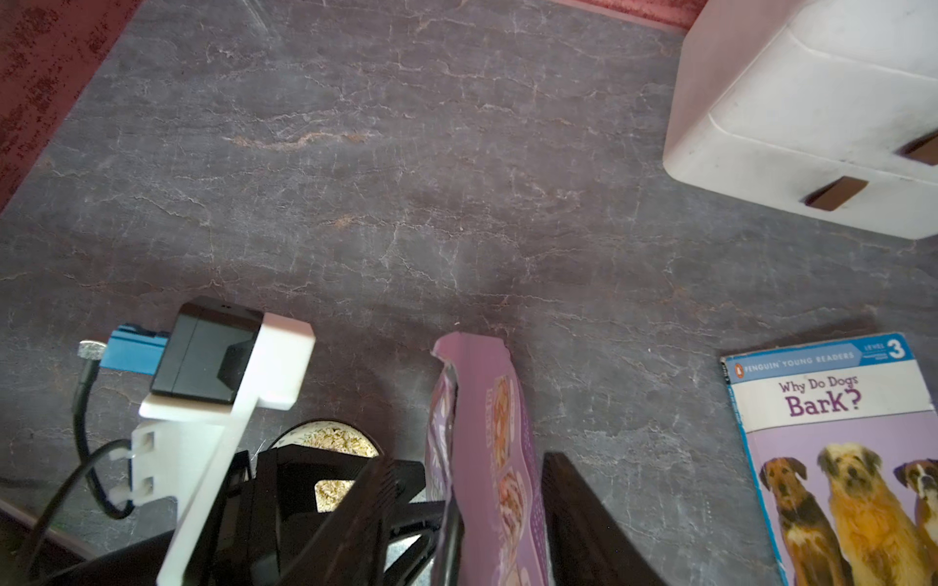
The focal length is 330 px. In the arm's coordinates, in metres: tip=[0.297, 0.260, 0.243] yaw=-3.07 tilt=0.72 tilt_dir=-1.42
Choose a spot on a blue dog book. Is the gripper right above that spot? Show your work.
Blue dog book: pixel (838, 457)
Spot straight below the gripper: (480, 407)
Offset right in the picture ≈ 0.313 m
Offset up in the picture ≈ -0.033 m
Picture right, in the arm's axes = (cos(yaw), sin(yaw)) = (cos(-3.07), sin(-3.07)) = (-0.997, -0.072)
Picture up, in the arm's axes = (-sin(yaw), cos(yaw)) = (0.072, -0.997)
Move = offset right * picture right + offset up * picture up = 0.313 * (-0.997, -0.072) + (-0.033) * (0.072, -0.997) = (-0.314, 0.010) m
New position = tip + move = (0.297, 0.260) + (-0.314, 0.010) = (-0.017, 0.270) m
Length of the move = sqrt((-0.314)^2 + 0.010^2) = 0.314 m
Lined up (within 0.02 m)? 0.314 >= 0.02, so no
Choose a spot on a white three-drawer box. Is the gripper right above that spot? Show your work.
White three-drawer box: pixel (811, 101)
Spot straight below the gripper: (480, 407)
Offset right in the picture ≈ 0.246 m
Offset up in the picture ≈ 0.213 m
Picture right, in the arm's axes = (cos(yaw), sin(yaw)) = (cos(-3.07), sin(-3.07)) = (-0.997, -0.072)
Picture up, in the arm's axes = (-sin(yaw), cos(yaw)) = (0.072, -0.997)
Move = offset right * picture right + offset up * picture up = 0.246 * (-0.997, -0.072) + 0.213 * (0.072, -0.997) = (-0.230, -0.230) m
New position = tip + move = (0.297, 0.260) + (-0.230, -0.230) = (0.067, 0.030) m
Length of the move = sqrt((-0.230)^2 + (-0.230)^2) = 0.325 m
Lined up (within 0.02 m)? 0.325 >= 0.02, so no
